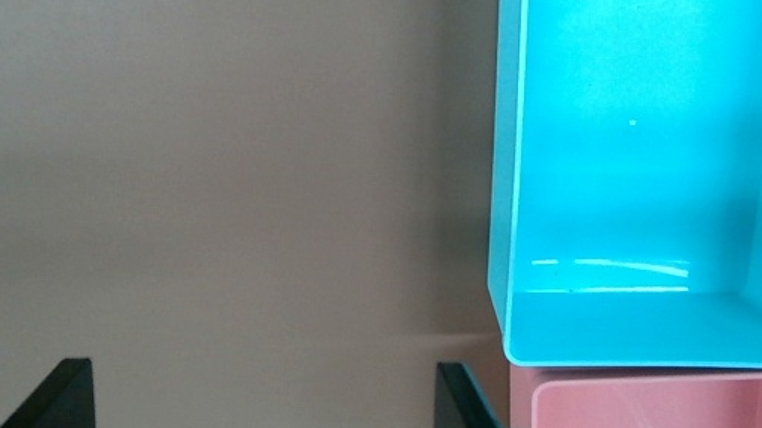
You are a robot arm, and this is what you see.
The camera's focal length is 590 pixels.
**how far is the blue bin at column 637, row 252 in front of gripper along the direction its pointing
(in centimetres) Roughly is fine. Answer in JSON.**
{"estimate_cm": 33}

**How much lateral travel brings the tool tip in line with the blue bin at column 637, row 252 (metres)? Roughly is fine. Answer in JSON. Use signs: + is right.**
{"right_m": 0.30}

